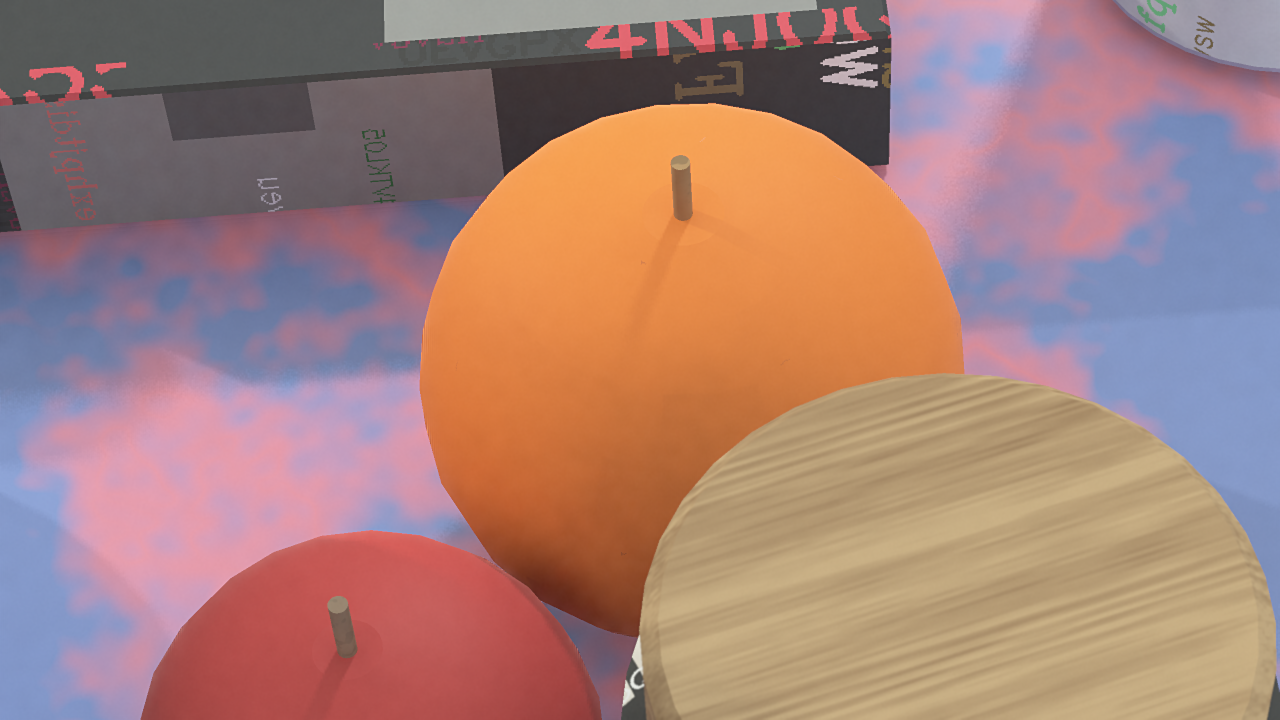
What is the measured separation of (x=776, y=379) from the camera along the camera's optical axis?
1.402 feet

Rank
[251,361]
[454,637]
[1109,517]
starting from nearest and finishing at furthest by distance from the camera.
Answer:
[1109,517] → [454,637] → [251,361]

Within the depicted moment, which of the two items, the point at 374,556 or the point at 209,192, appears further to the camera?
the point at 209,192

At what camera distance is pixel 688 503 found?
1.152 feet

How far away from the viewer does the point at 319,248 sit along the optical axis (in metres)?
0.524

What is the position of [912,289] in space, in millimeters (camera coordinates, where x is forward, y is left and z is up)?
(442, -36, 9)

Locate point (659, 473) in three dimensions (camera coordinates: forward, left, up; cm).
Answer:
(42.8, -0.2, -1.4)

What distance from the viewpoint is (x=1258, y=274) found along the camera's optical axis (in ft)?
1.681

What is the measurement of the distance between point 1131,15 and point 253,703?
0.206m

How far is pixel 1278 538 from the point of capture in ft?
1.585

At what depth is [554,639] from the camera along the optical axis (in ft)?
1.401

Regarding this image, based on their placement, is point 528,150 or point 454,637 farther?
point 528,150

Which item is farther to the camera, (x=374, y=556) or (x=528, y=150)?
(x=528, y=150)

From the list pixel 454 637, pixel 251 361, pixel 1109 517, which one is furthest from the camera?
pixel 251 361

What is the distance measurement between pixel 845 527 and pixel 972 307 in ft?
0.552

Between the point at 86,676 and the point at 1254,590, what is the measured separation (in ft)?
0.652

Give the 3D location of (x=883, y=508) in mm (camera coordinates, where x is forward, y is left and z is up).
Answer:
(349, -25, -15)

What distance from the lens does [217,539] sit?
1.612ft

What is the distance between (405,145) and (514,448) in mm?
95

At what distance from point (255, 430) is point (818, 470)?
6.68 inches

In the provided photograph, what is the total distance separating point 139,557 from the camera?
1.608ft

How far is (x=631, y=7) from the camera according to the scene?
0.510 metres
